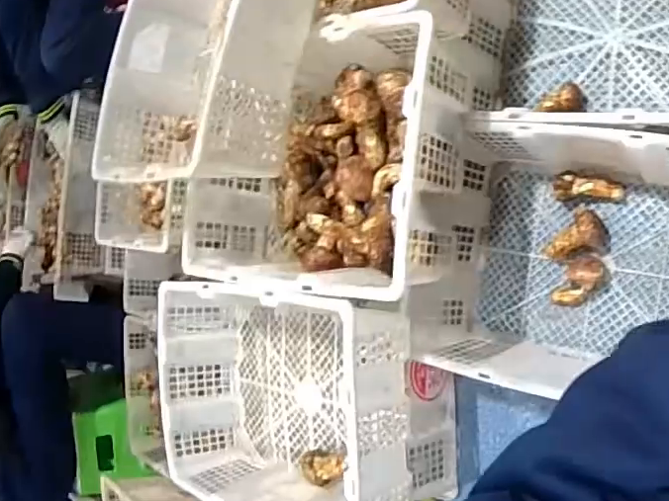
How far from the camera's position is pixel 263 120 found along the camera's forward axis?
827 millimetres

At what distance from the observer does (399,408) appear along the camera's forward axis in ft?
2.786

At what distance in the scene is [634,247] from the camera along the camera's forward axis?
2.631 ft

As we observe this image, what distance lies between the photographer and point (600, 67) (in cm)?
84.7

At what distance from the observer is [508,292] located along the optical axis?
93.9cm

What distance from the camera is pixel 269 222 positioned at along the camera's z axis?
3.563 ft

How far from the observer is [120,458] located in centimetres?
143.8

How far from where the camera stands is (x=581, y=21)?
0.874 metres

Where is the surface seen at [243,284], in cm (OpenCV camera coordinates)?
(-13.6, 4.7, 88.6)

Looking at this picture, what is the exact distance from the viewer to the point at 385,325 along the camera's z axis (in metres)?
0.864
